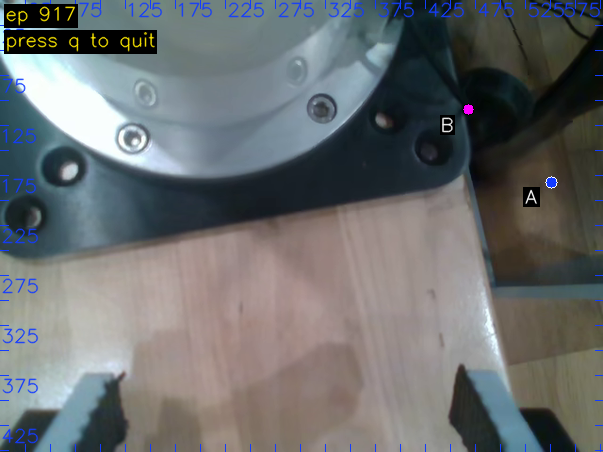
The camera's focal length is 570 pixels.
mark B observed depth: 7 inches
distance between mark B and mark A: 34 inches
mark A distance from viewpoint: 38 inches
